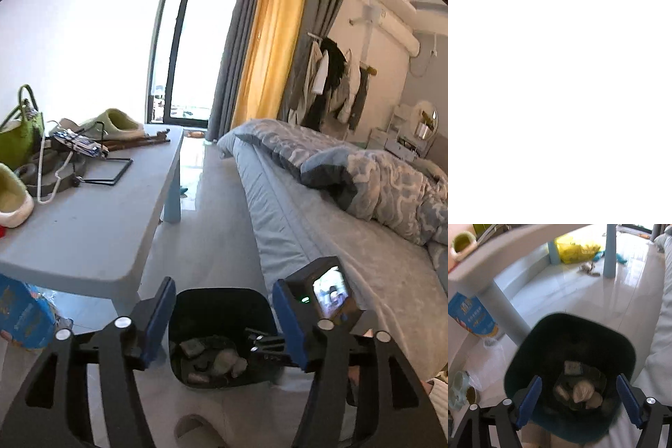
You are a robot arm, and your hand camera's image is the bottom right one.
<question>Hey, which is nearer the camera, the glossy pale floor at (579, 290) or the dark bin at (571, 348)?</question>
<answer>The dark bin is closest.</answer>
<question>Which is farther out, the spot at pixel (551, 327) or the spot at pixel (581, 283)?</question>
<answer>The spot at pixel (581, 283) is deeper.</answer>
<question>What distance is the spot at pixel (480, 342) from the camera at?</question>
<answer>Roughly 681 millimetres.</answer>
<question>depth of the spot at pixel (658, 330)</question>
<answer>Around 265 millimetres.</answer>
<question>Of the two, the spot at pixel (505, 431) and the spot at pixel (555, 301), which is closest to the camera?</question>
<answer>I'd say the spot at pixel (505, 431).</answer>
